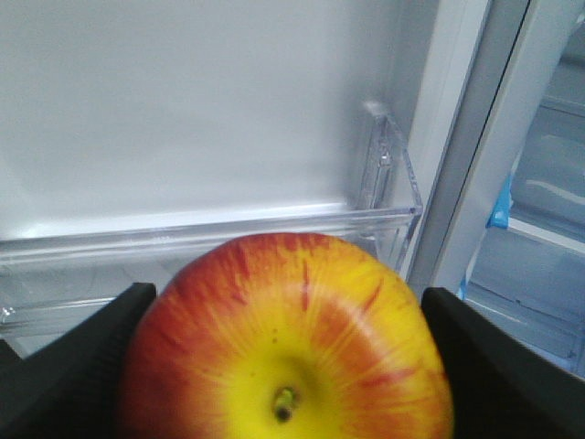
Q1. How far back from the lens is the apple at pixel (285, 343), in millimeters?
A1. Roughly 84 millimeters from the viewpoint.

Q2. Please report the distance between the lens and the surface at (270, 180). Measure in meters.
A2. Somewhere near 0.311 meters.

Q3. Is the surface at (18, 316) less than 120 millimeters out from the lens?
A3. no

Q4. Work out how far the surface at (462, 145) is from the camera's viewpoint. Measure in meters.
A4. About 0.315 meters.

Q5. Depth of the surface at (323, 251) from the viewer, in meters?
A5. About 0.095 meters.

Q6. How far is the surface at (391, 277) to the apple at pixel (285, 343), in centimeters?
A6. Roughly 2.8 centimeters in a straight line.

